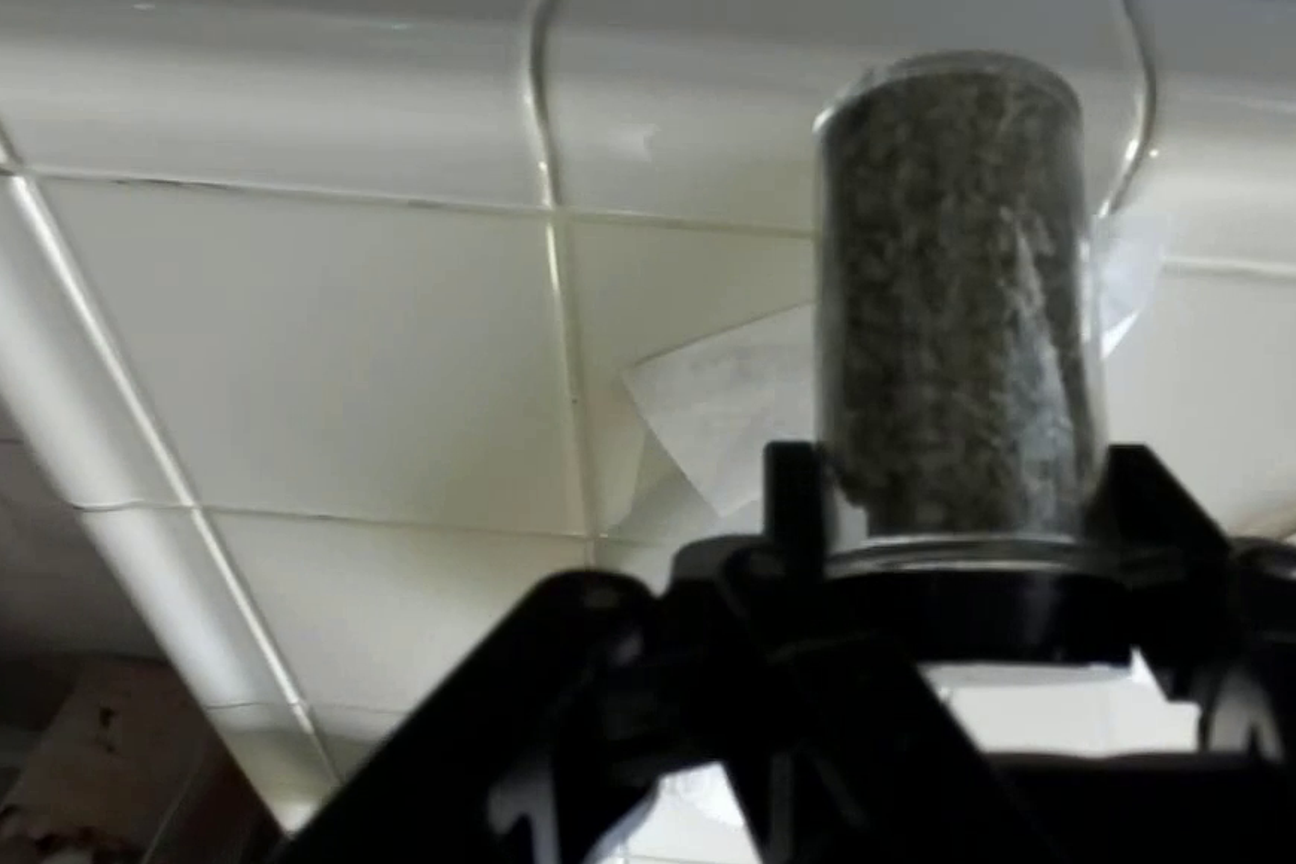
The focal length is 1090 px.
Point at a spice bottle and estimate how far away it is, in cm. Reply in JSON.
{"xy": [960, 304], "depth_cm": 13.9}
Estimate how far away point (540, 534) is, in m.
0.424
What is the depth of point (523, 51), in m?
0.278
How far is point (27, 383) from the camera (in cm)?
37.7
